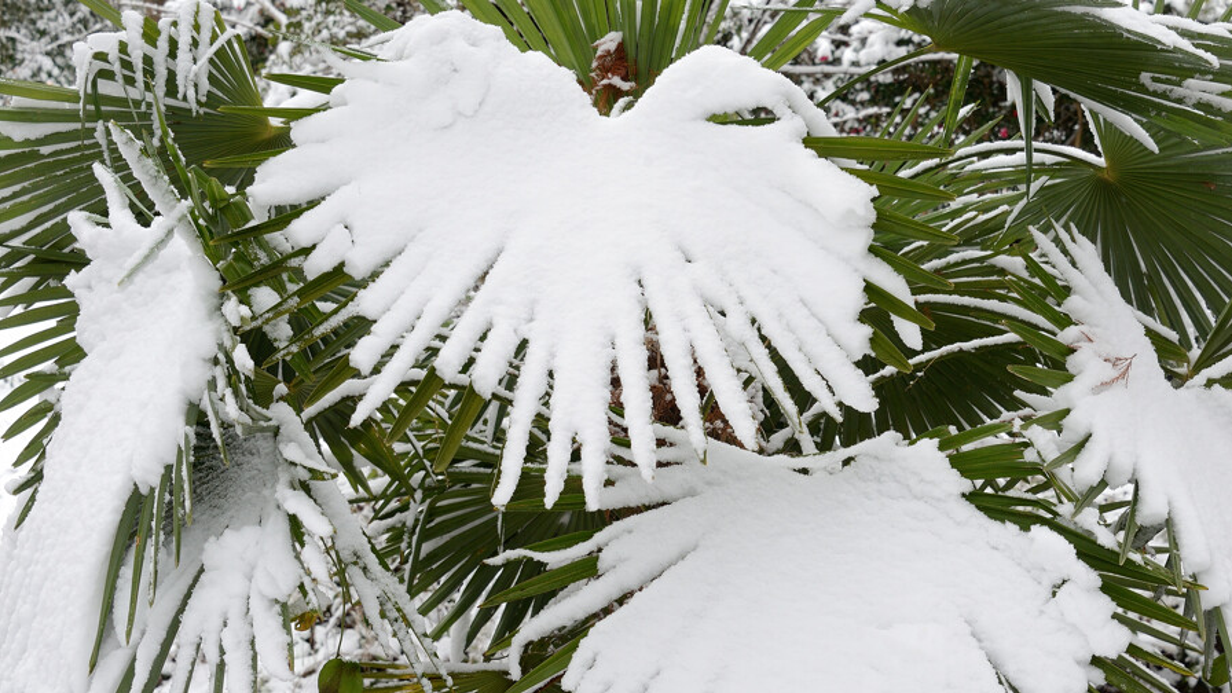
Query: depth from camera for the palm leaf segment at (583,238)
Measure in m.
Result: 1.718 metres.
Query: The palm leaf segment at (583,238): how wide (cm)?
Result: 75.0 centimetres.
